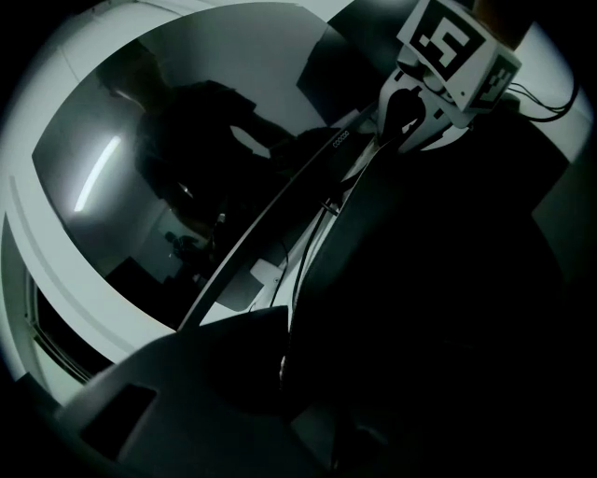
Prompt: In this picture, how far from the camera is the surface at column 276, row 288?
Response: 251 millimetres

Prompt: How far from the camera would you say the surface at column 275, row 269 is?
Response: 258 millimetres

Prompt: distance the surface at column 274, row 145 and the surface at column 275, row 269
Response: 202 millimetres

Prompt: How far away from the viewer does the surface at column 201, row 306 sit?
Response: 119 millimetres

Prompt: which one closer to camera, the surface at column 246, row 134 or the surface at column 324, row 119?
Response: the surface at column 246, row 134

Prompt: Pick the nearer of the surface at column 338, row 146 and the surface at column 274, row 145.
Response: the surface at column 274, row 145

